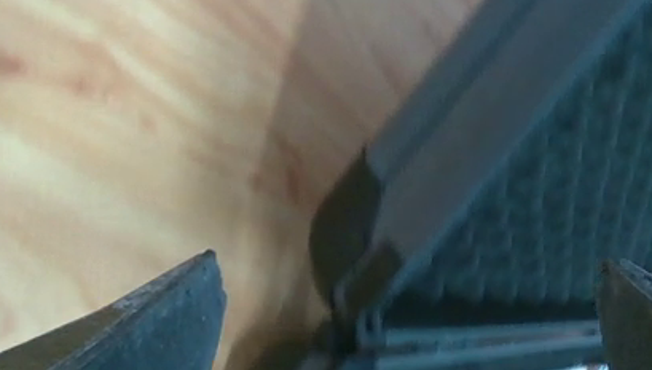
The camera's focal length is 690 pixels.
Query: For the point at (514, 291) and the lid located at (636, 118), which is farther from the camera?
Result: the point at (514, 291)
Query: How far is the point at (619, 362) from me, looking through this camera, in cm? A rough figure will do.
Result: 13cm
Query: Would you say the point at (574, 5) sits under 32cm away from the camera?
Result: yes
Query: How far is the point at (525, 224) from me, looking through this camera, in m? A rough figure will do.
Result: 0.28m
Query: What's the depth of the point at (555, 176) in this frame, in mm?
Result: 271mm
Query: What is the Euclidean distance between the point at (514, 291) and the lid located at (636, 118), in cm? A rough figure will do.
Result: 10cm
